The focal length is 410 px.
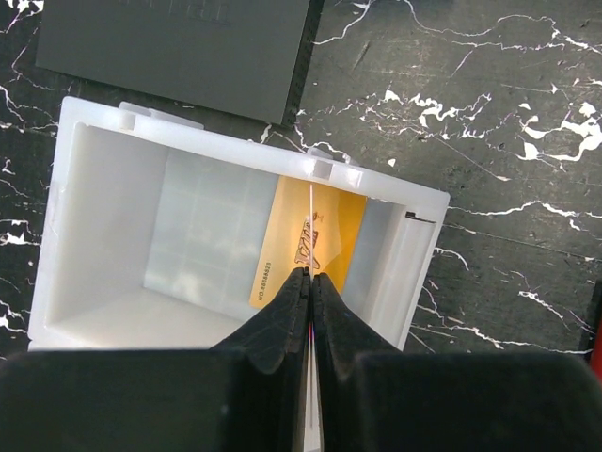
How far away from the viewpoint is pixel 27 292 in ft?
0.986

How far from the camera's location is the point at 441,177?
225 mm

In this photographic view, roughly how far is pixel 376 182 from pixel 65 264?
15.6cm

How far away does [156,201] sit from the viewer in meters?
0.260

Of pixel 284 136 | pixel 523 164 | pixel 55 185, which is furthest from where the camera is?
pixel 284 136

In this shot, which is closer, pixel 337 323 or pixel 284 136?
pixel 337 323

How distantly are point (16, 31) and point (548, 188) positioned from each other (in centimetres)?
34.8

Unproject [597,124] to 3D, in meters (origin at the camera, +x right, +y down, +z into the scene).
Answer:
(0.155, -0.053, 0.204)

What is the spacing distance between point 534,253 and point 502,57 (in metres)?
0.107

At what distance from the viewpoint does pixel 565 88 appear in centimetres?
20.6

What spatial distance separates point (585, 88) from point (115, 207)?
258 mm

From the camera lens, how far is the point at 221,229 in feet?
0.842

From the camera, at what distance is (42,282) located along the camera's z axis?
0.658 feet

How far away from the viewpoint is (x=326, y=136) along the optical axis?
0.238 metres

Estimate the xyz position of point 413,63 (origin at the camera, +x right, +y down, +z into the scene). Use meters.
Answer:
(0.062, -0.090, 0.222)

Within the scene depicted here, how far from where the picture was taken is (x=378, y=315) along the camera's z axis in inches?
7.79

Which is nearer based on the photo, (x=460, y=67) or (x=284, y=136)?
(x=460, y=67)

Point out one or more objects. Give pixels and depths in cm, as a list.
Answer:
- white tray [104,198]: 21.7 cm
- orange credit card [307,250]: 24.0 cm
